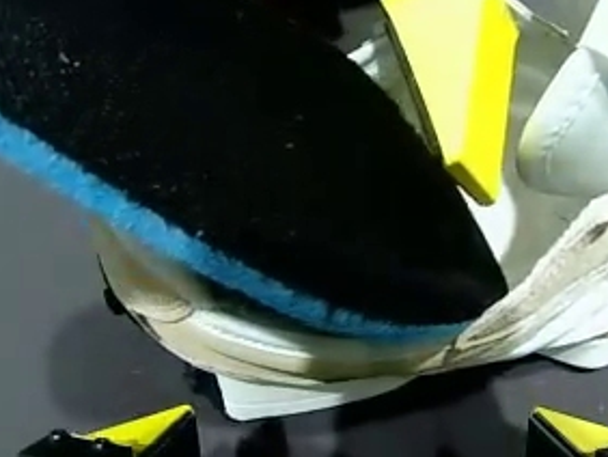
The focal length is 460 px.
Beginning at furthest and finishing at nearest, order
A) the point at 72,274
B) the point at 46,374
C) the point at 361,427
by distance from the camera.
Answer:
the point at 72,274 > the point at 46,374 > the point at 361,427

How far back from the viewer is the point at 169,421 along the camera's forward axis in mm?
92

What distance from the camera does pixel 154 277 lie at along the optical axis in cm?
9.9

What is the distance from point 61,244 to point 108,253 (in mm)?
154

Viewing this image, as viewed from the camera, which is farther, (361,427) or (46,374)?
(46,374)

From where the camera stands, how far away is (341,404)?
17.2cm

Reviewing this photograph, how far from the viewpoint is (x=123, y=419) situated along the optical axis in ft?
0.600

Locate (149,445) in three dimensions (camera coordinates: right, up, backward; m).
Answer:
(-0.032, -0.042, -0.080)

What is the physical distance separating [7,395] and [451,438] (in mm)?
223

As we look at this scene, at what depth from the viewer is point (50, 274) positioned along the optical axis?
22.3cm

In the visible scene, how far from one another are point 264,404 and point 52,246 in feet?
0.506

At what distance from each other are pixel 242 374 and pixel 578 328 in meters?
0.106

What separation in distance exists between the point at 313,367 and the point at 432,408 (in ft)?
0.275

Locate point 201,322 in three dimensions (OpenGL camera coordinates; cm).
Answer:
(-2.4, -2.1, -10.2)

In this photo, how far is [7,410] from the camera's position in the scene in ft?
0.628

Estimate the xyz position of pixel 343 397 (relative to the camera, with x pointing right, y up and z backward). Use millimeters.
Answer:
(14, -65, -167)

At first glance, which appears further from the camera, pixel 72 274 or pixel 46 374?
pixel 72 274

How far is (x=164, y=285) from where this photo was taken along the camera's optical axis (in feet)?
0.326

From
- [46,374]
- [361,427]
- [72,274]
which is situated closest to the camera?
[361,427]

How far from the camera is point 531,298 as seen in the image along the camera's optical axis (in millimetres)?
106

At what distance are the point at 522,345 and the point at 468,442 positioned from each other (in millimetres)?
59

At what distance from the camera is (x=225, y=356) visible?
10.8cm
